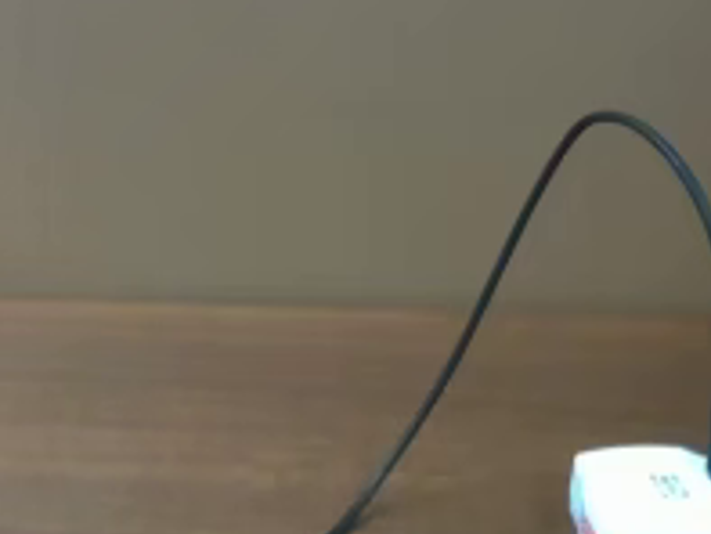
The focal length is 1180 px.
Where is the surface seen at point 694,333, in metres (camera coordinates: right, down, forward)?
(0.175, 0.035, 0.608)

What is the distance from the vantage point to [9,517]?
1.485ft

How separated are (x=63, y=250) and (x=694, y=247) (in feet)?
1.122

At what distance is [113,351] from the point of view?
59.4 cm

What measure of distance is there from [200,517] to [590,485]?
0.514 feet

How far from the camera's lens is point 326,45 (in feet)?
1.960

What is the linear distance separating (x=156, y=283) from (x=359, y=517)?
0.247 m

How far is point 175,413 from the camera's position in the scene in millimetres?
532

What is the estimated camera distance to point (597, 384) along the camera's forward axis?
21.92 inches

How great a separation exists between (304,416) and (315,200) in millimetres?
144

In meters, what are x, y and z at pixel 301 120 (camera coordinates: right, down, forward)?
(-0.028, -0.075, 0.613)

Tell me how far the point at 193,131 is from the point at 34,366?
148 millimetres

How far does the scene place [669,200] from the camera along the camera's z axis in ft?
2.015

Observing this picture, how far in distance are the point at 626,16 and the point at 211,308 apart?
263 mm

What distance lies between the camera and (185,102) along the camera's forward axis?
0.614 metres

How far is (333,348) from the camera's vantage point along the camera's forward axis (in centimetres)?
59.7

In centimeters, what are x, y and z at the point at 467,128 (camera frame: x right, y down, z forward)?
(5.7, -7.0, 60.8)

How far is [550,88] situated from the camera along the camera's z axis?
597 mm
